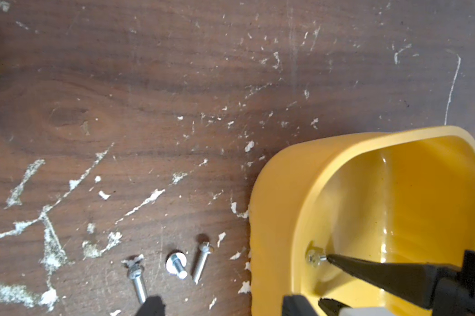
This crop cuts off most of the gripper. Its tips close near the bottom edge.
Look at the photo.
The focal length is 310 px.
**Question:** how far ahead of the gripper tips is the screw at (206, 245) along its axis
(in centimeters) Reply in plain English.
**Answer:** Close to 8.0 cm.

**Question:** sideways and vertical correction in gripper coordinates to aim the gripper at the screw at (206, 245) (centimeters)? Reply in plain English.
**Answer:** You'd move 0.9 cm left and 5.4 cm down.

